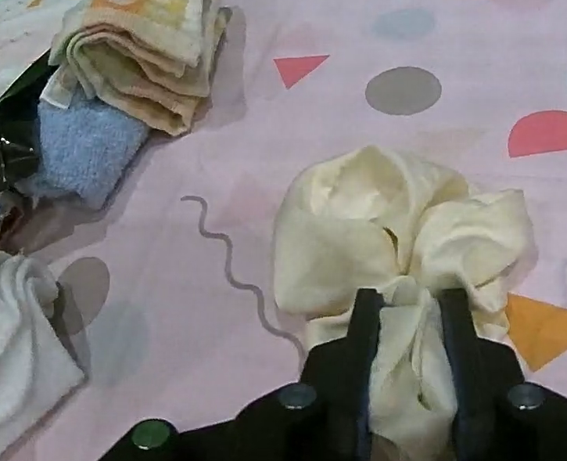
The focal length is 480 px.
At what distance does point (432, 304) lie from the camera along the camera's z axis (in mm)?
110

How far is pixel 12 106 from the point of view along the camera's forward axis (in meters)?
0.17

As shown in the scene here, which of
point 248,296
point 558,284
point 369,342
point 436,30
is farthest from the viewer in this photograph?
point 436,30

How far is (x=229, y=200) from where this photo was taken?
0.18 metres

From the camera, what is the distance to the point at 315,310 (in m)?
0.13

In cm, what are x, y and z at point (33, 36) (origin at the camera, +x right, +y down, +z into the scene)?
(-23.2, -15.6, 35.9)

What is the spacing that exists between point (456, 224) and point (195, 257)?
90mm

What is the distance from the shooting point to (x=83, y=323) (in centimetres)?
16.4

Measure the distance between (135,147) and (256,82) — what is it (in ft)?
0.21

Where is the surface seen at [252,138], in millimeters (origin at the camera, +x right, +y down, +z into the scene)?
(-13, -37, 194)

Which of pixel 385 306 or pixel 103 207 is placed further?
pixel 103 207

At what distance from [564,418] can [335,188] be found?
86 millimetres

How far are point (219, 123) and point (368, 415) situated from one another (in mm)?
151

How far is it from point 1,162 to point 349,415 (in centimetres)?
15.3

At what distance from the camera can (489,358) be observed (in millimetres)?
88

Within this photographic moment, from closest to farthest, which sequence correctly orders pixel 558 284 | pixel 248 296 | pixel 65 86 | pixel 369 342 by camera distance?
pixel 369 342 < pixel 558 284 < pixel 248 296 < pixel 65 86

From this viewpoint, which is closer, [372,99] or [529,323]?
[529,323]

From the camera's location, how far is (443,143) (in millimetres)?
164

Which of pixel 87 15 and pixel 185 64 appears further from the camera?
pixel 185 64

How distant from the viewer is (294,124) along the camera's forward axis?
0.19 meters

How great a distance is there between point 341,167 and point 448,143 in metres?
0.05

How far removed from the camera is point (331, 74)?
0.20 m

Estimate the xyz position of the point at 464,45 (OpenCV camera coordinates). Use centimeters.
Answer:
(8.0, -8.4, 19.5)
